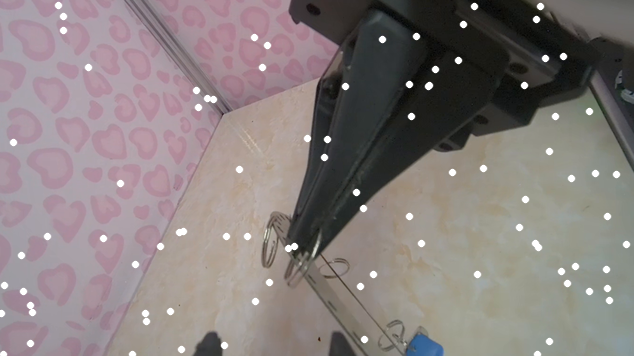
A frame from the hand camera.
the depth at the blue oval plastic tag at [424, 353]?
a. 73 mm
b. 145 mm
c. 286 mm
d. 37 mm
c.
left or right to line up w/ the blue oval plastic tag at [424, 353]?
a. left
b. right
b.
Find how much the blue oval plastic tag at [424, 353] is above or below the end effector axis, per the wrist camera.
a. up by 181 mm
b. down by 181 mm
b.
